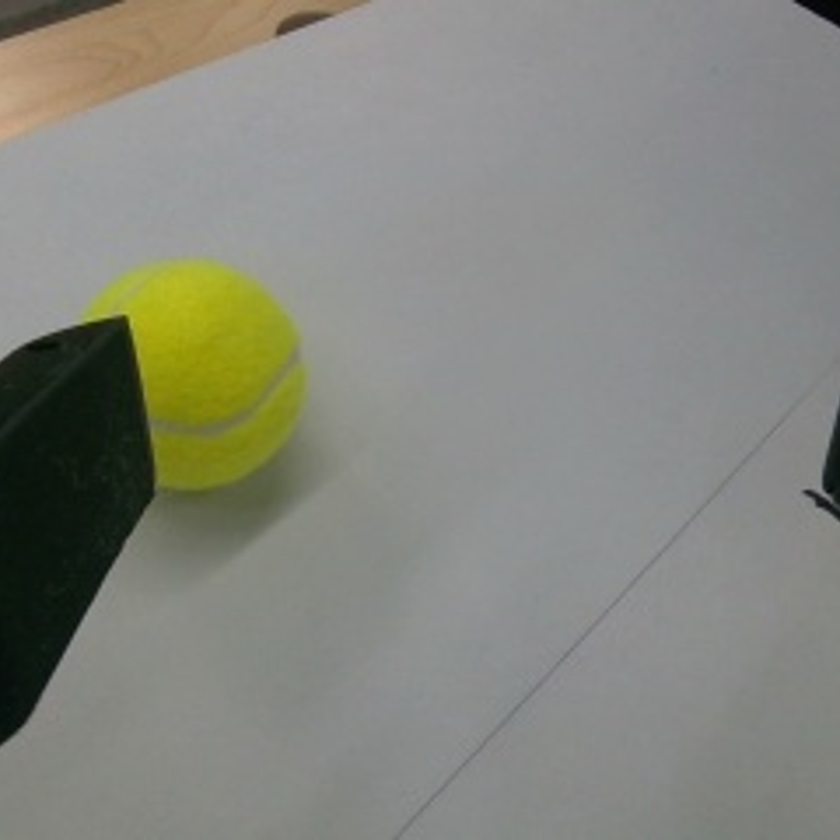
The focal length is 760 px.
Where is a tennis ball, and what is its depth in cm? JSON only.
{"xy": [215, 341], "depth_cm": 19.7}
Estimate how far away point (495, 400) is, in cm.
27.0
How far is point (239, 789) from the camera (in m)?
0.190
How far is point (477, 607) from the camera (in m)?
0.226
